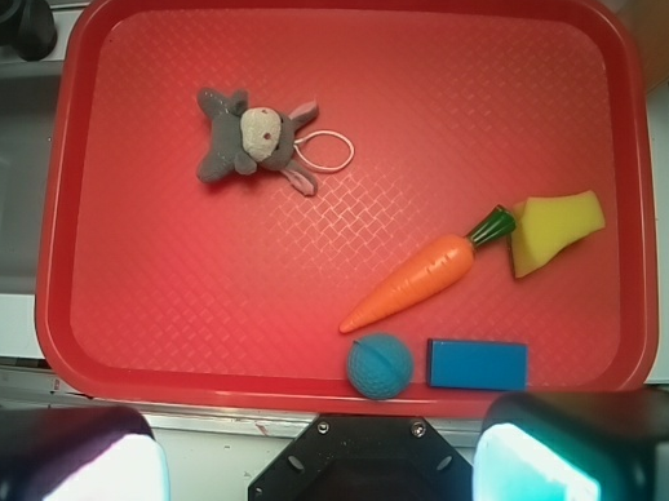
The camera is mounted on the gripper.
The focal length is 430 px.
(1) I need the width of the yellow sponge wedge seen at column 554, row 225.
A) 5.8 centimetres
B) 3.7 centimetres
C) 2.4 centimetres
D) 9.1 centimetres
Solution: B)
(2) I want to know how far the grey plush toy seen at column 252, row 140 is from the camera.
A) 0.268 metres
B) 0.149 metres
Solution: A)
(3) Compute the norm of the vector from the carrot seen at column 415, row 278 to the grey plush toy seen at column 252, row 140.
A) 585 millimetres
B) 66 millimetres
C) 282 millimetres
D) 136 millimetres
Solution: D)
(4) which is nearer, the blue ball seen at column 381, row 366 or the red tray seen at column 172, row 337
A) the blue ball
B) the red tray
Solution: A)
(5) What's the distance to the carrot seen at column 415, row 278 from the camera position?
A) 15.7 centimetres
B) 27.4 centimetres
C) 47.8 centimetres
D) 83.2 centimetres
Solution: B)
